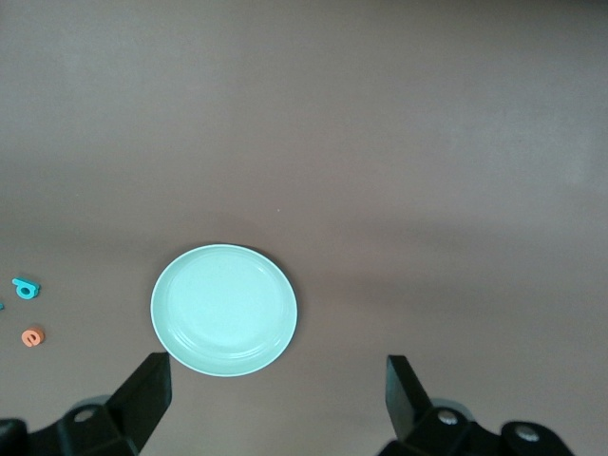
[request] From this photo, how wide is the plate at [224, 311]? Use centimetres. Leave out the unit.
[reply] 19.7
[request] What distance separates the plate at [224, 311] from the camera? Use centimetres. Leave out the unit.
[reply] 52.4
